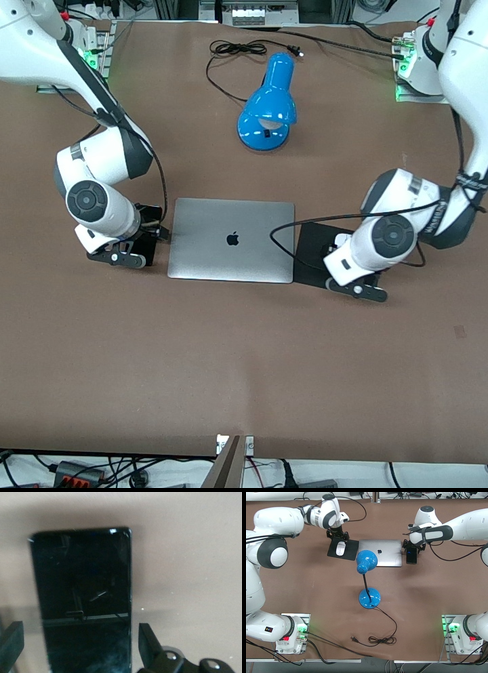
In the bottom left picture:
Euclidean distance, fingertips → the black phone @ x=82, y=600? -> 1.2 inches
